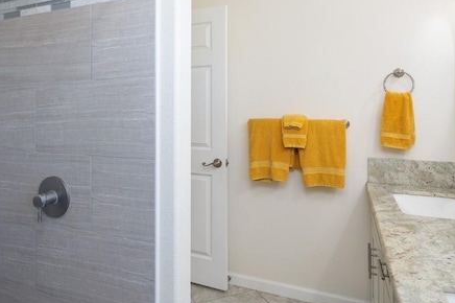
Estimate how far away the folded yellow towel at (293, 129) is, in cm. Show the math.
Endpoints: (294, 114), (294, 148)
Actual span ~ 23.4 cm
Apparent span = 148 - 114 = 34 px
Focal length ~ 320 px
Distance = focal length * actual span / apparent span = 320 * 23.4 / 34 = 220.2 cm
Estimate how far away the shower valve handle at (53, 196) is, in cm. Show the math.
Endpoints: (52, 175), (52, 218)
Actual span ~ 15.6 cm
Apparent span = 218 - 175 = 43 px
Distance = focal length * actual span / apparent span = 320 * 15.6 / 43 = 116.1 cm
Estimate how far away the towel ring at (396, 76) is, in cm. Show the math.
Endpoints: (382, 82), (415, 82)
Actual span ~ 20.4 cm
Apparent span = 415 - 382 = 33 px
Distance = focal length * actual span / apparent span = 320 * 20.4 / 33 = 197.8 cm
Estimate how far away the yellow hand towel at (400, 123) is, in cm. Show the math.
Endpoints: (400, 91), (397, 149)
Actual span ~ 35.0 cm
Apparent span = sqrt((400 - 397)**2 + (149 - 91)**2) = 58 px
Distance = focal length * actual span / apparent span = 320 * 35.0 / 58 = 193.1 cm
